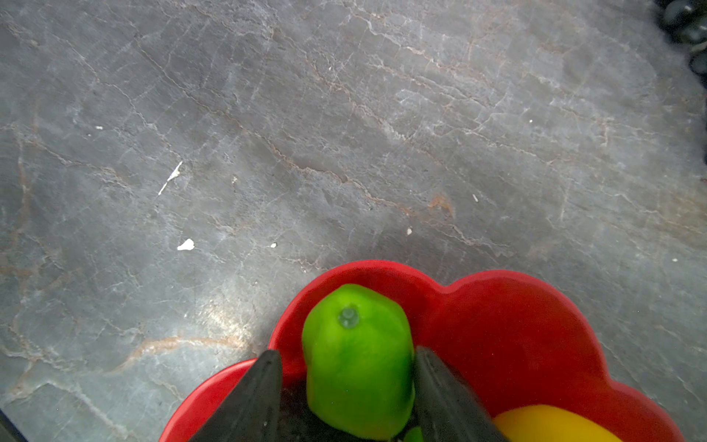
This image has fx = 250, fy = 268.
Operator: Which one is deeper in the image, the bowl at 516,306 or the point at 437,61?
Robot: The point at 437,61
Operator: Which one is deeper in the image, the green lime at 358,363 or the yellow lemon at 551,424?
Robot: The yellow lemon
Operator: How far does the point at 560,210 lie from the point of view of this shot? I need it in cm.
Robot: 17.8 centimetres
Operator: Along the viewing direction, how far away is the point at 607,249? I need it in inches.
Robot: 6.9 inches
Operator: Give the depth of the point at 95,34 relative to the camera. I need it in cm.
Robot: 17.6 centimetres
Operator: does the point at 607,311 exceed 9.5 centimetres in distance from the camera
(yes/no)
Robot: Yes
